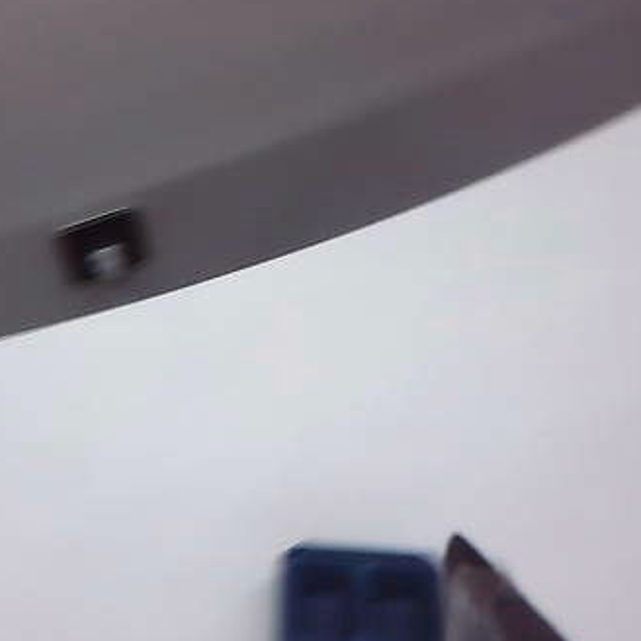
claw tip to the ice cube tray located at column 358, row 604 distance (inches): 11.3
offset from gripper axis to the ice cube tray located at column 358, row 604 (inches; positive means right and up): [2.8, -8.8]
